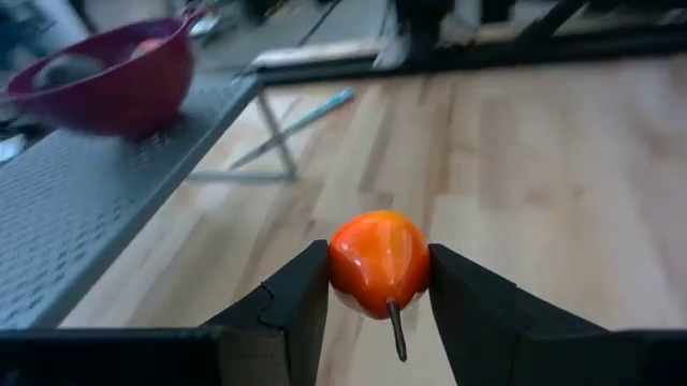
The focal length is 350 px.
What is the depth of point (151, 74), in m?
0.26
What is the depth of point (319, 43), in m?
3.09
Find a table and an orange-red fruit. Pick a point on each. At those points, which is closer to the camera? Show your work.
Table: pixel (537, 216), depth: about 32.3 cm
Orange-red fruit: pixel (378, 261), depth: about 8.7 cm
Comparison: 8.7 < 32.3
Closer: orange-red fruit
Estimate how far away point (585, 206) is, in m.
0.32
